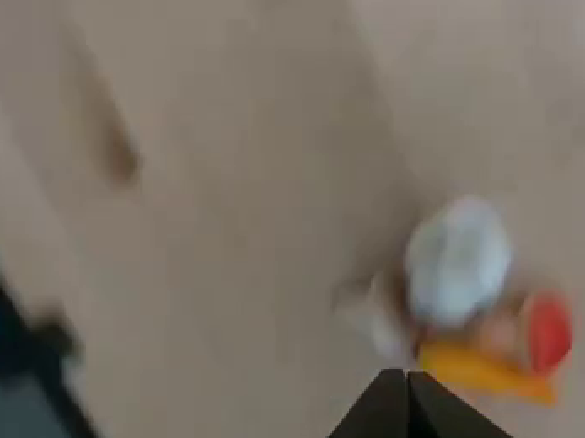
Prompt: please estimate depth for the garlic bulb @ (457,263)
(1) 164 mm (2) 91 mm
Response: (1)

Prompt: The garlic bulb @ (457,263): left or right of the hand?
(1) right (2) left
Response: (1)

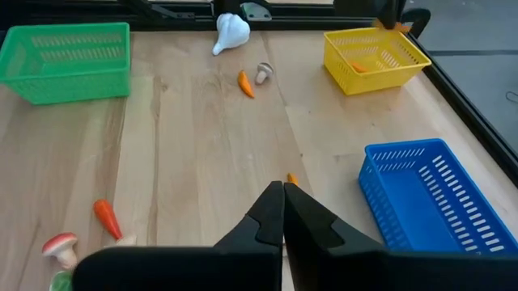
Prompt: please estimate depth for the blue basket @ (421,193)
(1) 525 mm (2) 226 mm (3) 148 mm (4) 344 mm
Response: (4)

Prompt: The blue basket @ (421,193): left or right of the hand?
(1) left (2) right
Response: (2)

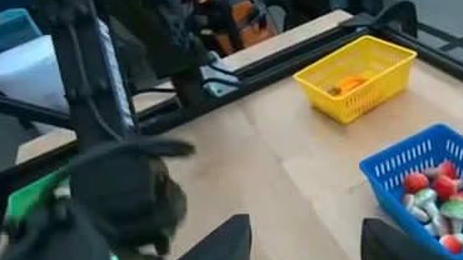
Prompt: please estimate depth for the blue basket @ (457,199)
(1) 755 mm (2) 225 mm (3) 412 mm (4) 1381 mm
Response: (3)

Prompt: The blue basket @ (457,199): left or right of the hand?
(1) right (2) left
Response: (1)

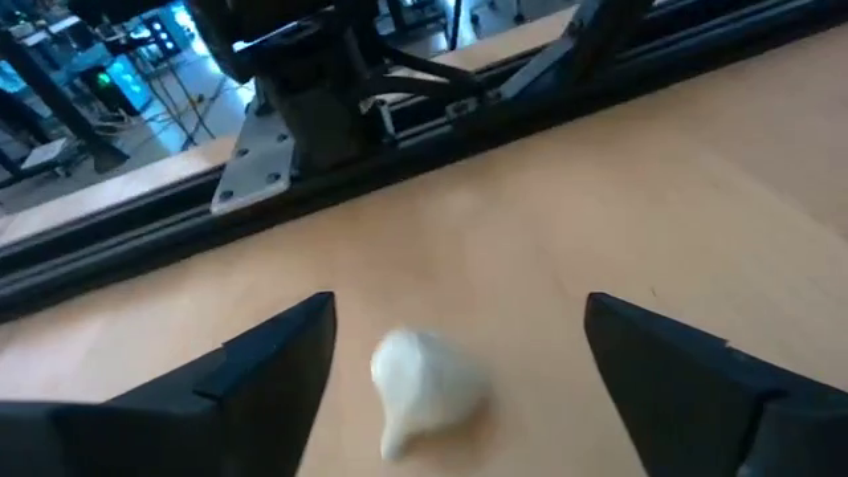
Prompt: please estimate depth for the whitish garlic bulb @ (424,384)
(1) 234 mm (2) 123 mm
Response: (2)

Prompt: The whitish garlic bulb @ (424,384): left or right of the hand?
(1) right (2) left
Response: (2)

